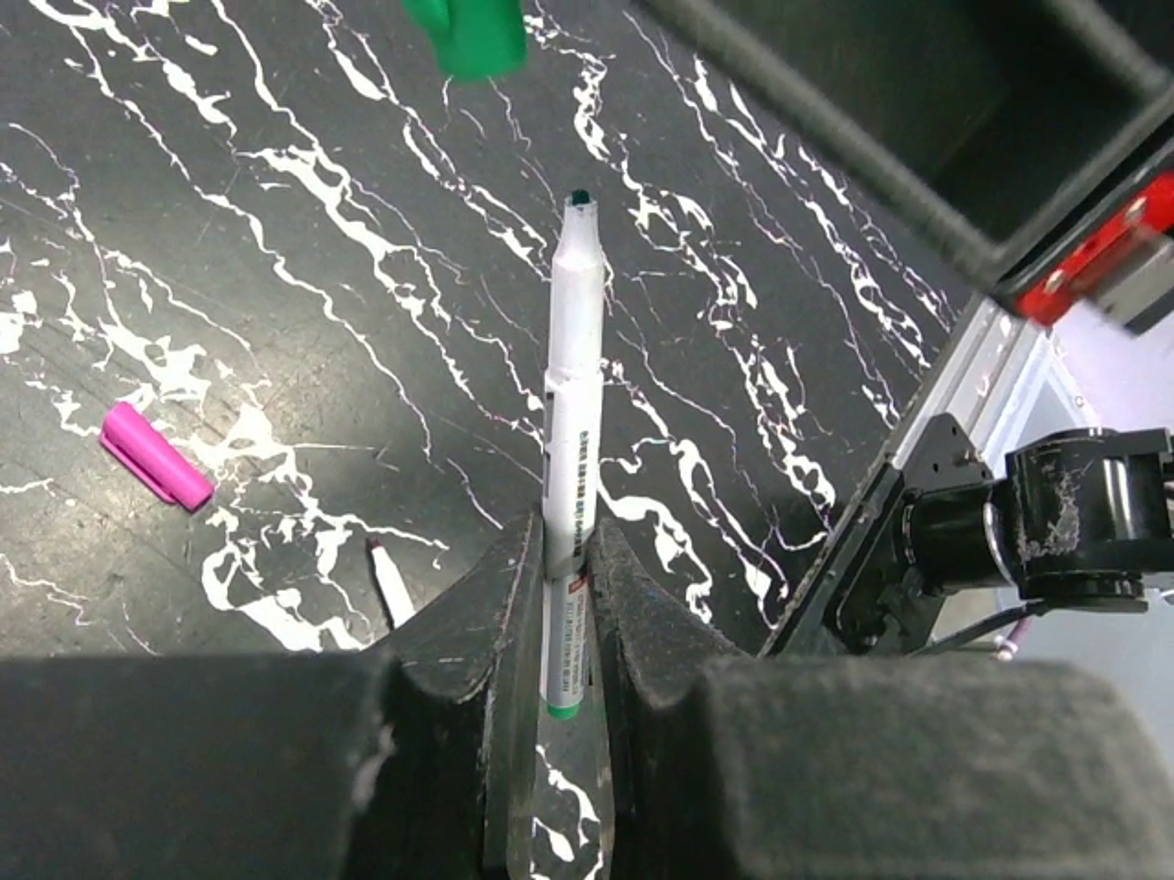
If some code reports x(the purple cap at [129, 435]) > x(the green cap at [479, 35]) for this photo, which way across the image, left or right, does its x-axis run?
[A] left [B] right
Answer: A
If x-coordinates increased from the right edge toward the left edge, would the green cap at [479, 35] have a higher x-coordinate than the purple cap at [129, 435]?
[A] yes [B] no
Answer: B
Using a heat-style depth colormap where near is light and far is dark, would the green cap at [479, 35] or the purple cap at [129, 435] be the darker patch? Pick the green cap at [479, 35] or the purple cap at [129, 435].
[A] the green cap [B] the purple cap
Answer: B
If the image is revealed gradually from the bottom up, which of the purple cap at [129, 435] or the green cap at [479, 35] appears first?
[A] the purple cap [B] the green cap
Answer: A
